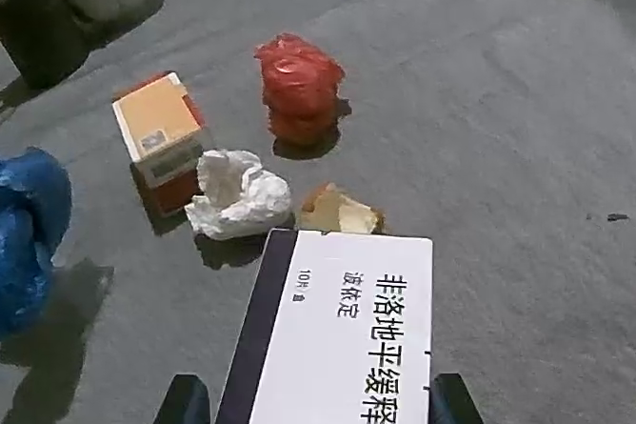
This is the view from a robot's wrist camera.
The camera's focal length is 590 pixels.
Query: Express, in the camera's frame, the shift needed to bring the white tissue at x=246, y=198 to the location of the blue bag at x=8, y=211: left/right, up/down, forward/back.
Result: 112mm left / 8mm down / 49mm back
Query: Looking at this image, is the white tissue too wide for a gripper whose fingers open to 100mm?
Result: No
